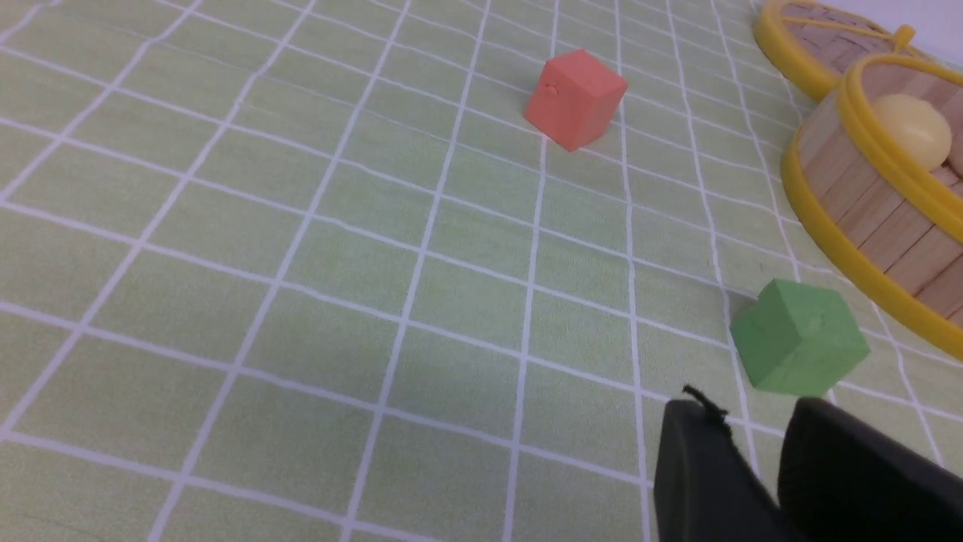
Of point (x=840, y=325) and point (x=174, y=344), point (x=174, y=344) is lower.
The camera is 8 inches above the table.
